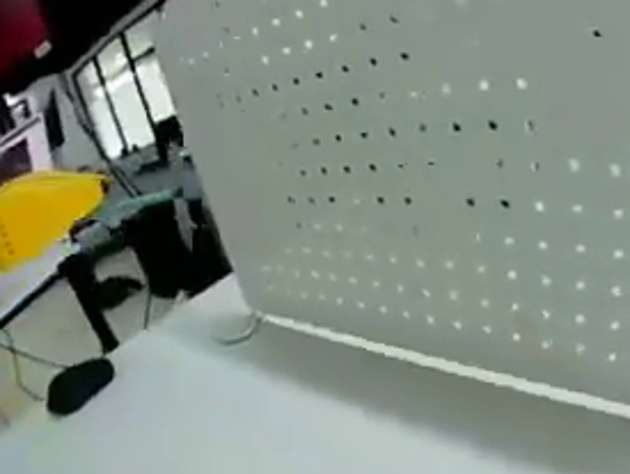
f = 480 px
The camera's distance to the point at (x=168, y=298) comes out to 112.6 in.
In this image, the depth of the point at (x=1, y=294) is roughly 26.5 in.
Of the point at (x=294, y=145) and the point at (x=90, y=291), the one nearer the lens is the point at (x=294, y=145).
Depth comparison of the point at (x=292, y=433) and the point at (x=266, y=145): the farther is the point at (x=266, y=145).
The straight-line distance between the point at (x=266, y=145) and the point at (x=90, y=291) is 25.4 in.
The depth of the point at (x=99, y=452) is 16.1 in.
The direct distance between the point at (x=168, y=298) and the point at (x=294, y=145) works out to 104.0 in.
